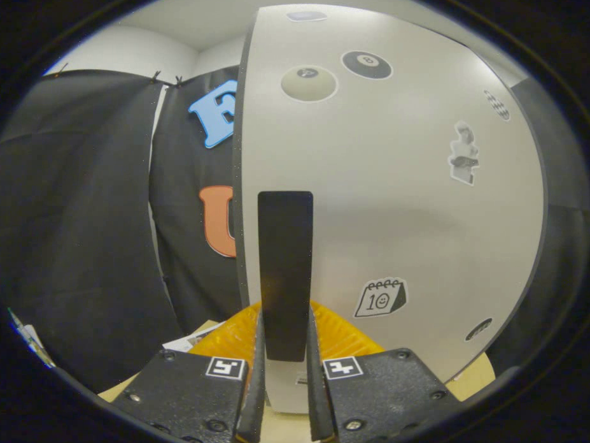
Measured from the camera, the farther of the spot at pixel (158,256) and the tall black handle at pixel (285,272) is the spot at pixel (158,256).
From the tall black handle at pixel (285,272) to the spot at pixel (114,223) it is 86 cm.
The spot at pixel (218,269) appears at a camera distance of 73 cm.
The camera's distance to the spot at pixel (146,283) comes out to 68 cm.
The distance from the spot at pixel (146,283) to the spot at pixel (158,256) is 16 cm.
The 3D distance between the spot at pixel (207,165) and the spot at pixel (158,126) comes to 44 cm.
Relative to the camera, the spot at pixel (210,178) sits at a depth of 74 cm.
In this image, the depth of the spot at pixel (158,126) is roughly 74 cm.
